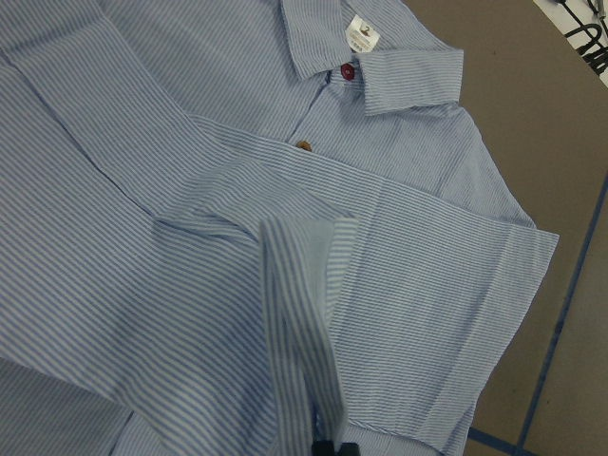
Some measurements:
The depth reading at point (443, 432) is 37.2 cm.
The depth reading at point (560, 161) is 45.5 cm.
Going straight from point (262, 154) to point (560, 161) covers 33.2 cm.
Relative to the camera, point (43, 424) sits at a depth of 24.2 cm.
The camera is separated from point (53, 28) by 24.4 cm.
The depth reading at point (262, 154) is 30.0 cm.
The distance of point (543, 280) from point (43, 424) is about 43.9 cm.
